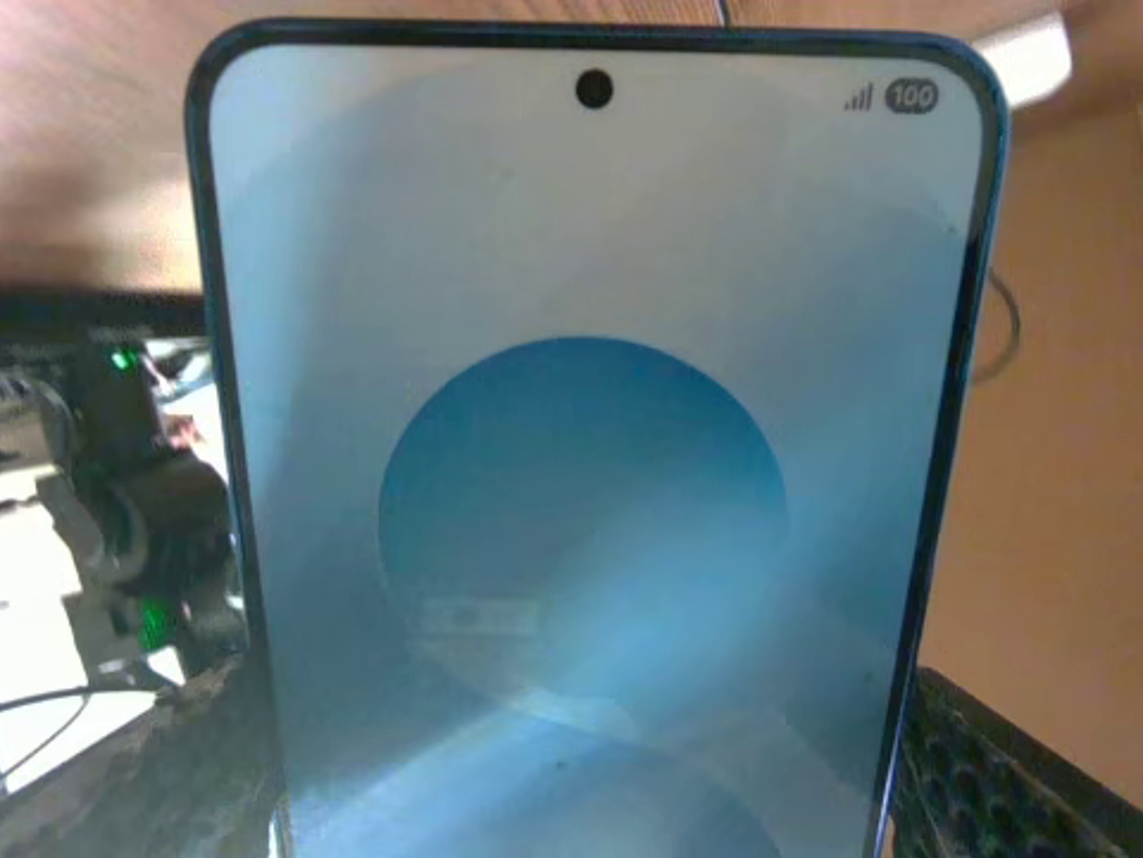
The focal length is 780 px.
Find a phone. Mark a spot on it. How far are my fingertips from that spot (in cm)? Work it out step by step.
Where the fingertips would meet: pixel (589, 704), depth: about 9.5 cm
Phone: pixel (591, 249), depth: about 7.3 cm
Ahead = object depth - fingertip depth = 7.3 - 9.5 = -2.2 cm
Right of the fingertips: about 0.0 cm
Down from the fingertips: about -5.1 cm
Straight-line distance = sqrt(ahead^2 + right^2 + down^2) = sqrt((-2.2)^2 + 0.0^2 + (-5.1)^2) = 5.6 cm
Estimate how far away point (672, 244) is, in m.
0.073
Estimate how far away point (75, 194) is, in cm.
29.9
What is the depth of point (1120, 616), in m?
0.783
